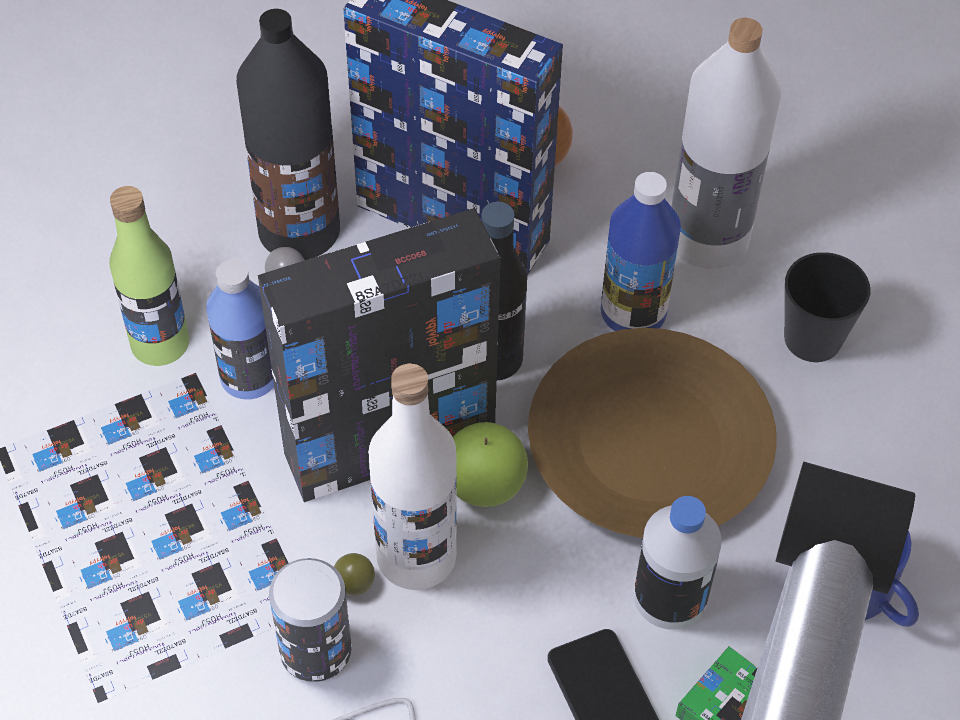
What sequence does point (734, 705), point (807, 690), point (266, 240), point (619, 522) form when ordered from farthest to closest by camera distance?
point (266, 240), point (619, 522), point (734, 705), point (807, 690)

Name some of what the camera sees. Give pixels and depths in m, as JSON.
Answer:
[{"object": "bottle", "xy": [289, 140], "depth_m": 1.789}]

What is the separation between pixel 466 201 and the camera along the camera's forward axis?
1885 mm

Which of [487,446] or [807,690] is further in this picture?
[487,446]

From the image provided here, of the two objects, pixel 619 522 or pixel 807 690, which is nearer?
pixel 807 690

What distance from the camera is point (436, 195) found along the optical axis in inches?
74.89

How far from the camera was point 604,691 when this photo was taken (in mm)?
1667

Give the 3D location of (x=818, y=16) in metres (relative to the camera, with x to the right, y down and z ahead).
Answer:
(0.396, -0.401, 2.156)

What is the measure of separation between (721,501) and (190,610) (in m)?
0.51

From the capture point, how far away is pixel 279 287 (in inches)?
61.48

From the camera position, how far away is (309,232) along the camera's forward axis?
75.28 inches

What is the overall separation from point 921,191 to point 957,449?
32.9 cm

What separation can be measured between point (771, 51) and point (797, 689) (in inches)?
49.33

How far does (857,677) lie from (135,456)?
2.366 ft

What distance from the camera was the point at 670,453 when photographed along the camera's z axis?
5.949ft

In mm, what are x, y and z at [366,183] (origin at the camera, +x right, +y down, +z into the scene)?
(-120, -186, 1947)

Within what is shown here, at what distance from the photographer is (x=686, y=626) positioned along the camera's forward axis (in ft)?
5.61

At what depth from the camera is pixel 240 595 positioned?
172.6 centimetres
